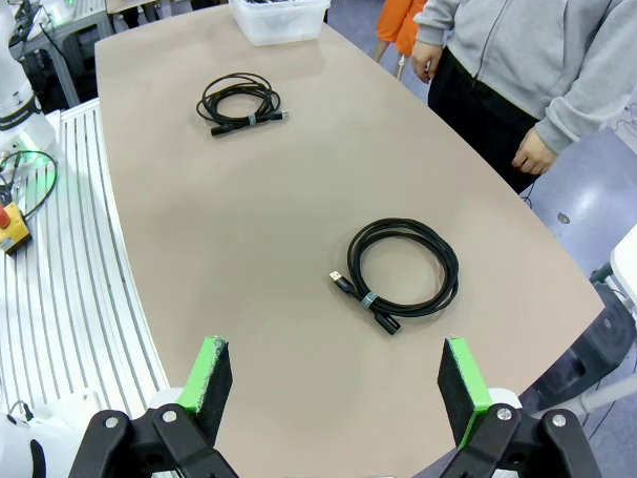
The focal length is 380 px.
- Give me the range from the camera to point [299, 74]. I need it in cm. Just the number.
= 74.6
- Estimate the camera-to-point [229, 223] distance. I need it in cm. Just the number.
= 51.8
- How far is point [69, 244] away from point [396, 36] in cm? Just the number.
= 202.1
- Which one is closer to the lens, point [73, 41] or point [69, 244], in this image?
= point [69, 244]
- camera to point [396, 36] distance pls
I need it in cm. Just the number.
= 197.8
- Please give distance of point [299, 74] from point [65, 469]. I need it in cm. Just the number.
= 79.8
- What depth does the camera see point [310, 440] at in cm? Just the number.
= 36.5
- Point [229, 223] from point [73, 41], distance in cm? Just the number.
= 233.9
